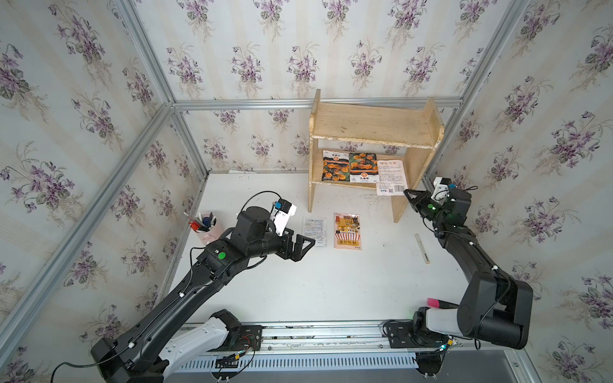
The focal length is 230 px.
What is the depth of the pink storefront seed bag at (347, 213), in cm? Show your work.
Real size ≈ 11.9 cm
Edges: (334, 212), (360, 214)
Size in pixels = sqrt((360 - 334)^2 + (214 - 212)^2) = 26 px
Depth = focal length * real size / size in pixels = 230 * 11.9 / 26 = 105.3 cm
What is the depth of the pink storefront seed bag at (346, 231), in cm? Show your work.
Real size ≈ 11.8 cm
Edges: (333, 231), (360, 231)
Size in pixels = 360 - 333 = 27 px
Depth = focal length * real size / size in pixels = 230 * 11.8 / 27 = 100.5 cm
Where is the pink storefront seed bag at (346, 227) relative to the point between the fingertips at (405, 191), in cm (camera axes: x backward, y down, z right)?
-15.7, 15.6, -18.8
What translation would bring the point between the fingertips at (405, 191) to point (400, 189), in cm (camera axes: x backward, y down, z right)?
-1.1, -0.5, -1.2
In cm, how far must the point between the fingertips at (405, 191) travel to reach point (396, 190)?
3.2
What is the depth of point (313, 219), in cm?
103.8
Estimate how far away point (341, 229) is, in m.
1.011
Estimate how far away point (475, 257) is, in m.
0.513
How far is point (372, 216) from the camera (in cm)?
106.1
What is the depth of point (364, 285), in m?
0.859
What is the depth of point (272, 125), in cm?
106.9
